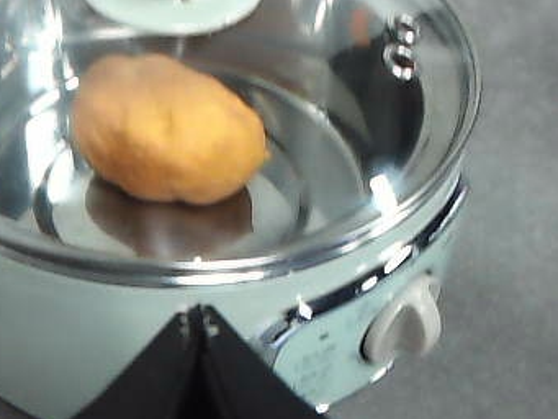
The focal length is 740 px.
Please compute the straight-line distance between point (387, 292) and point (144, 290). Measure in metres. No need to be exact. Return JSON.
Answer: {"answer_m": 0.09}
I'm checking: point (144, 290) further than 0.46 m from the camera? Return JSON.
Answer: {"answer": false}
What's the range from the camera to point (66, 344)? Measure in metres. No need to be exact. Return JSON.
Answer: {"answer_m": 0.25}
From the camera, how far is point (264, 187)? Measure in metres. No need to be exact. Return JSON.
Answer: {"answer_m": 0.38}
